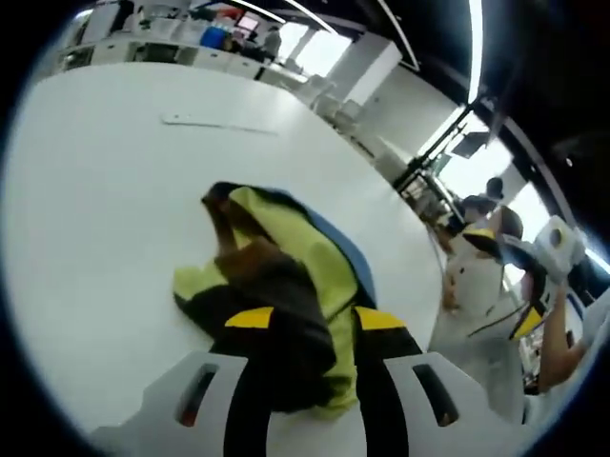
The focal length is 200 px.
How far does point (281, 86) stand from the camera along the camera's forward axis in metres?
1.79

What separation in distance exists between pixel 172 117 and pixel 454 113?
16.555 ft

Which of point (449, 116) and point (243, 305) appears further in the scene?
point (449, 116)

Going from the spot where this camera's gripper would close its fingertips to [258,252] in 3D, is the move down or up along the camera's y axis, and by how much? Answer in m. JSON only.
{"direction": "up", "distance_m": 0.029}

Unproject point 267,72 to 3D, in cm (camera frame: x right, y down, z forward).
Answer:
(-85.7, -283.3, 294.5)

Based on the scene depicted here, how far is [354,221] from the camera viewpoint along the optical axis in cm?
39.1

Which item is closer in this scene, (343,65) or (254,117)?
(254,117)

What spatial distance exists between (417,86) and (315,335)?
537.6cm

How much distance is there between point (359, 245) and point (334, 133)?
637mm

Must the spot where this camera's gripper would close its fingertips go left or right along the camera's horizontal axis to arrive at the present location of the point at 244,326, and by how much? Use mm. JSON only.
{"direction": "left", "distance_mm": 31}

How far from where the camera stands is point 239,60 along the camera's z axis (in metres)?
1.53

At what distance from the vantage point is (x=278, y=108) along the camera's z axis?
65.5 cm

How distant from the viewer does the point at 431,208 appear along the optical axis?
6.082 ft

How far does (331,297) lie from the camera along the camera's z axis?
0.538ft

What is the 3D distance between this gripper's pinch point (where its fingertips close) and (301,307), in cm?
0.9

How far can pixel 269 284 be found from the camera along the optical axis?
0.436ft

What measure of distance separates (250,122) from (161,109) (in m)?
0.22

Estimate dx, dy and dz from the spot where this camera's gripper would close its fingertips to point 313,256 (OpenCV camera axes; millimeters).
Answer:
(3, -24, 41)

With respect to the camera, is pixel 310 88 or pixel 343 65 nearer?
pixel 310 88

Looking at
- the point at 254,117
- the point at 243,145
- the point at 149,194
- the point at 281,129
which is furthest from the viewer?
the point at 281,129

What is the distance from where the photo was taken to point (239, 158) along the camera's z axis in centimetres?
31.5

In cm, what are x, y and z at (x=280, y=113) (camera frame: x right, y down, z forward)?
(-11.0, -37.6, 61.2)

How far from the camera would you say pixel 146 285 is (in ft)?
0.40

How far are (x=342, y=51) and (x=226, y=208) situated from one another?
643.7cm

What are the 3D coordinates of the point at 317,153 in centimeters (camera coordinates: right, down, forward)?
(1.3, -19.0, 52.4)

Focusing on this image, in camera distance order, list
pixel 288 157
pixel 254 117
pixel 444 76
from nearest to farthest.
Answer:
pixel 288 157 < pixel 254 117 < pixel 444 76

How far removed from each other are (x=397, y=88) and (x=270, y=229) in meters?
5.36
